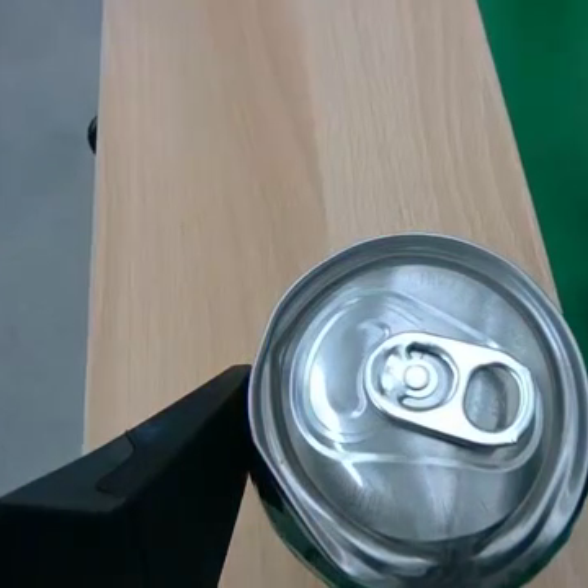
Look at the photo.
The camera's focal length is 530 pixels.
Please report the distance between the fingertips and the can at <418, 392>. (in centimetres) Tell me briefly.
2.9cm, roughly.
